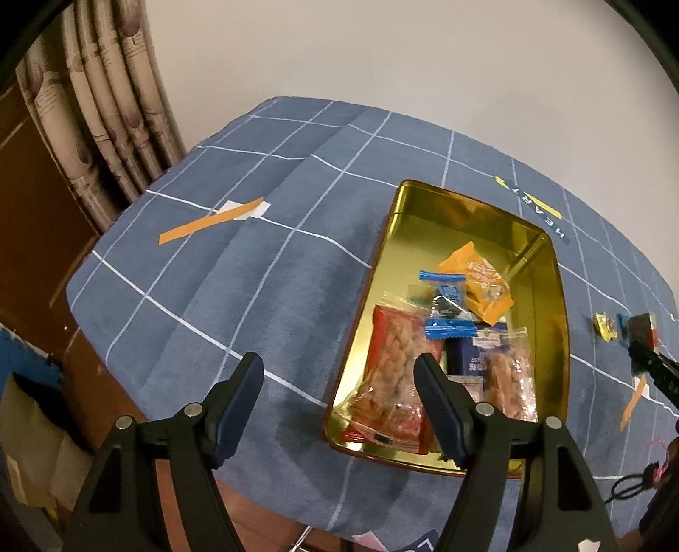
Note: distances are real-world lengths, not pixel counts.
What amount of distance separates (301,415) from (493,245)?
0.26 m

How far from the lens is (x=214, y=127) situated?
633 millimetres

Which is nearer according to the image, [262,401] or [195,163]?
[262,401]

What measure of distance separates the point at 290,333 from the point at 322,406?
0.06 metres

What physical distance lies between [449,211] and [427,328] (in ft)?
0.46

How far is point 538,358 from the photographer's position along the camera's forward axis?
0.612 feet

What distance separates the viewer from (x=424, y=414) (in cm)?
14.7

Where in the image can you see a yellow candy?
[605, 327]

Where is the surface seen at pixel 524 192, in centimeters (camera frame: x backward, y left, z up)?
(-32.3, -30.0, 15.5)

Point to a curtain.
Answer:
[115,111]

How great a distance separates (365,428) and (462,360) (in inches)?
3.61

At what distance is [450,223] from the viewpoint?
0.26 metres

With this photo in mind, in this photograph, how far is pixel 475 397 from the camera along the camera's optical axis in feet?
0.46

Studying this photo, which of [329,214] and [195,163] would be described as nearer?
[329,214]

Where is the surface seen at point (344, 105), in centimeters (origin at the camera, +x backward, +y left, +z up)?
(-43.9, -1.3, 37.5)

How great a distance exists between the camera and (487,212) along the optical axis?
0.23 meters

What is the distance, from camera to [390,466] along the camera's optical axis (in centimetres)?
15.3

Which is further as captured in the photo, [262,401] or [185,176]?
[185,176]

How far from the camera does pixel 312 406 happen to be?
17.4cm

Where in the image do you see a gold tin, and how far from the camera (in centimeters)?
(548, 255), 20.5 centimeters
